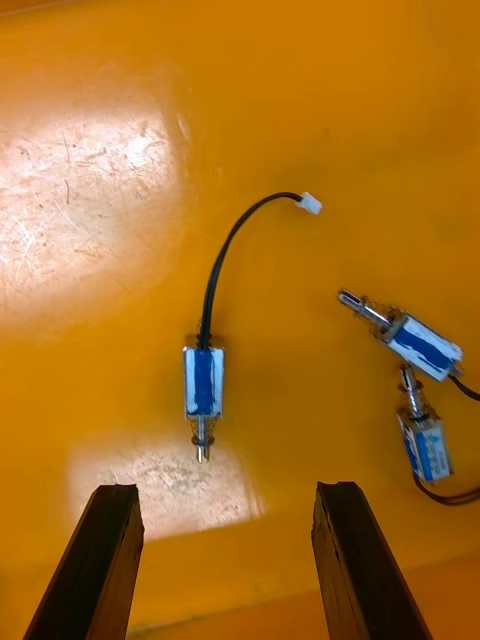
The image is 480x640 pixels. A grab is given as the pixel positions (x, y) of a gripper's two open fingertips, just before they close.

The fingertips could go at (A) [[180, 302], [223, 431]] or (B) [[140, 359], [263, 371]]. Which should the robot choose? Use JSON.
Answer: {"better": "B", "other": "slips"}

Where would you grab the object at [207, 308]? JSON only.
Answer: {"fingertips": [[155, 355], [249, 357]]}

